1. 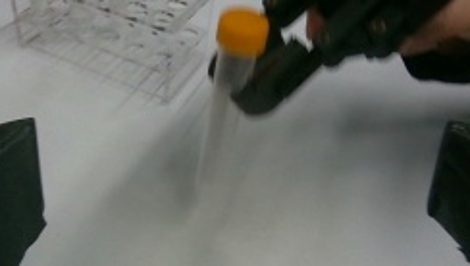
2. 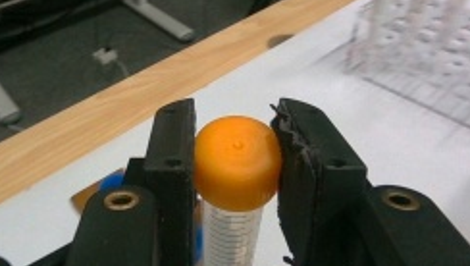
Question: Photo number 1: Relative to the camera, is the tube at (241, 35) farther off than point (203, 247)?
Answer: no

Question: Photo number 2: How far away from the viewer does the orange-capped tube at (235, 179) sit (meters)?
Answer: 0.09

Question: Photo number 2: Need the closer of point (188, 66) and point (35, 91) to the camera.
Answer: point (188, 66)

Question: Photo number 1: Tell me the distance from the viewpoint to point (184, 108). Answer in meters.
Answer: 0.35

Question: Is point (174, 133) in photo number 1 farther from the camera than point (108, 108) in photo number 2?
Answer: no

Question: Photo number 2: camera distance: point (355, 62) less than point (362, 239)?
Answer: no

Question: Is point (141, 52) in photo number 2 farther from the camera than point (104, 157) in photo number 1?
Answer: yes

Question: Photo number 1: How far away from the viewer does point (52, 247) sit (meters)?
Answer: 0.24

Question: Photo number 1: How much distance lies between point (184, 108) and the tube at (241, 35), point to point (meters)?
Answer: 0.19

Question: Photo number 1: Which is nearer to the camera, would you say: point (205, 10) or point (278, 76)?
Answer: point (278, 76)

